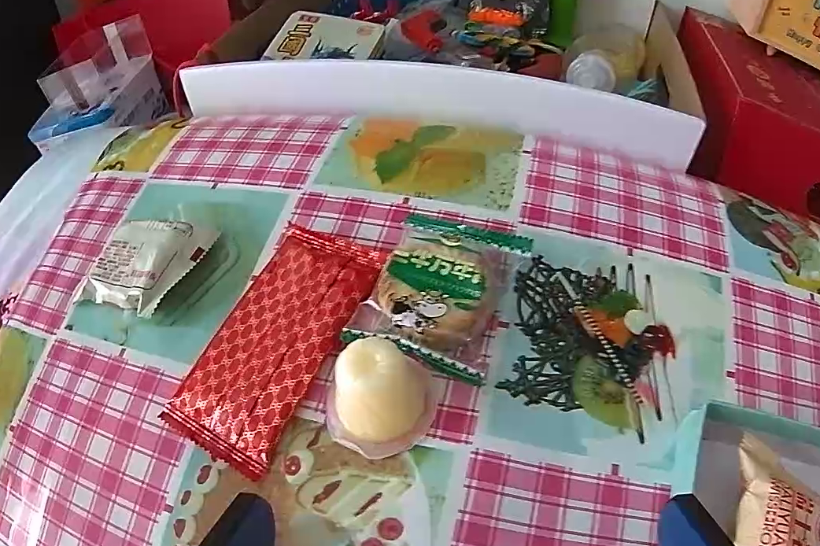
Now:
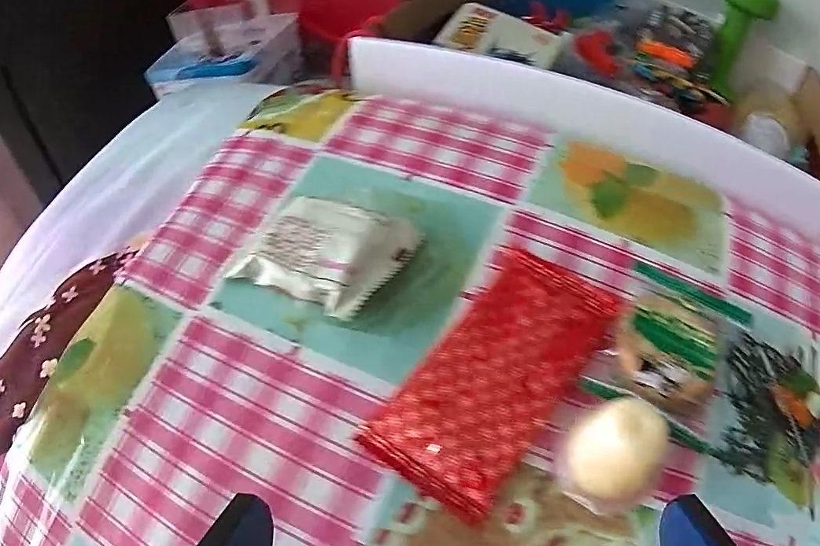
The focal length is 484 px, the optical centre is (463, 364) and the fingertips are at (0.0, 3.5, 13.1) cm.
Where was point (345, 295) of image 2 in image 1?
[148, 297]
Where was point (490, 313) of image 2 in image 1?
[263, 288]
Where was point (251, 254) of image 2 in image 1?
[87, 278]
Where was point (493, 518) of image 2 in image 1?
[272, 470]
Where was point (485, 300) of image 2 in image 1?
[261, 277]
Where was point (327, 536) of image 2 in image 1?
[146, 502]
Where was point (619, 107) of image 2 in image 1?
[412, 76]
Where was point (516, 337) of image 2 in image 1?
[285, 304]
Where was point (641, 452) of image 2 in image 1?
[377, 387]
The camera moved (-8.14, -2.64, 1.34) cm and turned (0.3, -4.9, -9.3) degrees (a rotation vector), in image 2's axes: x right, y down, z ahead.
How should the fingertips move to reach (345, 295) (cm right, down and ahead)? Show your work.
In image 1: (148, 297)
Lens distortion: too large to triangulate
Depth by eye ≈ 20.4 cm
Right of the camera ≈ -5.1 cm
Down from the camera ≈ -3.0 cm
Offset = (right, down, depth) − fingertips = (-5.1, -3.0, 20.4) − (0.0, 3.5, 13.1) = (-5.1, -6.5, 7.3) cm
Would the fingertips close on that exact spot? no
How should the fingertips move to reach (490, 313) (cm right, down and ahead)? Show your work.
In image 1: (263, 288)
Lens distortion: too large to triangulate
Depth by eye ≈ 21.0 cm
Right of the camera = (x − centre x) × depth ÷ focal length = (490 − 463) × 21.0 ÷ 484 = 1.2 cm
Down from the camera = (y − centre y) × depth ÷ focal length = (313 − 364) × 21.0 ÷ 484 = -2.2 cm
Offset = (right, down, depth) − fingertips = (1.2, -2.2, 21.0) − (0.0, 3.5, 13.1) = (1.2, -5.7, 7.9) cm
Would the fingertips close on that exact spot? no
